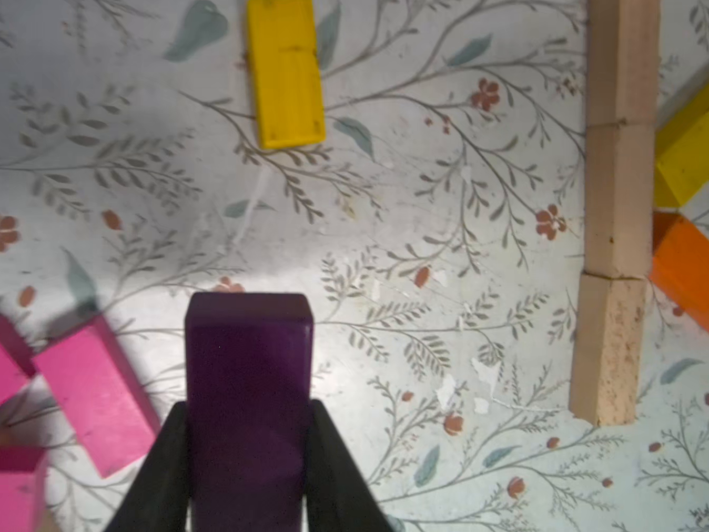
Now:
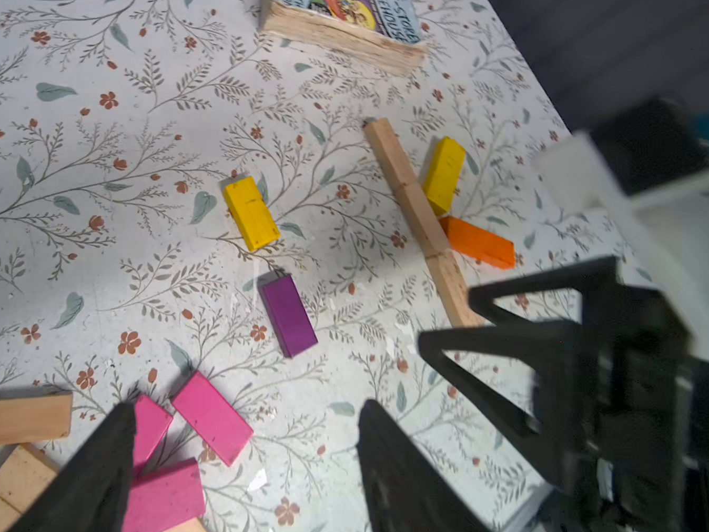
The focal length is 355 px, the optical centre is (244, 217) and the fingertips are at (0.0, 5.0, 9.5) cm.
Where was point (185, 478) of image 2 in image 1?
[8, 488]
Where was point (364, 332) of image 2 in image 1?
[412, 354]
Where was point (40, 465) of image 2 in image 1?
out of view
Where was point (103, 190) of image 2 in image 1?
out of view
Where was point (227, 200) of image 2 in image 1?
[245, 32]
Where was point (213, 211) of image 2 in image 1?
[215, 48]
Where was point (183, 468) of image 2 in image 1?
[8, 471]
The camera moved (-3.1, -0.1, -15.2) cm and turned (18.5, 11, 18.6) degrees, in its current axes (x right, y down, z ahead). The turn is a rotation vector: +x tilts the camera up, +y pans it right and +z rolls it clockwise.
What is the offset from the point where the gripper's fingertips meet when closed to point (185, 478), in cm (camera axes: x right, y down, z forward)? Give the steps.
In image 1: (8, 488)
Lens distortion: small
Corrected for the turn = (8, 488) rotated by (-18.5, -11, -18.6) degrees = (-66, 984)
Disparity in y = 984 - 478 = 506 px
Pixels from centre = 984 - 217 = 767 px
Depth = (focal length × move down - pixels from centre × move ahead) / disparity = (355 × (-0.1) - 767 × (-15.2)) / 506 = (-35.5 - (-11658.4)) / 506 = 11622.9 / 506 = 23.0 cm
Right of the camera ≈ -3.8 cm
Down from the camera ≈ 15.8 cm
From the fingertips = (right, down, depth) - fingertips = (-3.8, 15.8, 23.0) - (0.0, 5.0, 9.5) = (-3.8, 10.8, 13.5) cm
Between the fingers? no
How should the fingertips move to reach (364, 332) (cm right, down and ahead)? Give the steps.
In image 1: (412, 354)
Lens distortion: small
Corrected for the turn = (412, 354) rotated by (-18.5, -11, -18.6) degrees = (411, 427)
Disparity in y = 427 - 332 = 95 px
Pixels from centre = 427 - 217 = 210 px
Depth = (focal length × move down - pixels from centre × move ahead) / disparity = (355 × (-0.1) - 210 × (-15.2)) / 95 = (-35.5 - (-3192)) / 95 = 3156.5 / 95 = 33.2 cm
Right of the camera ≈ 11.3 cm
Down from the camera ≈ 10.1 cm
From the fingertips = (right, down, depth) - fingertips = (11.3, 10.1, 33.2) - (0.0, 5.0, 9.5) = (11.3, 5.1, 23.7) cm
Between the fingers? no
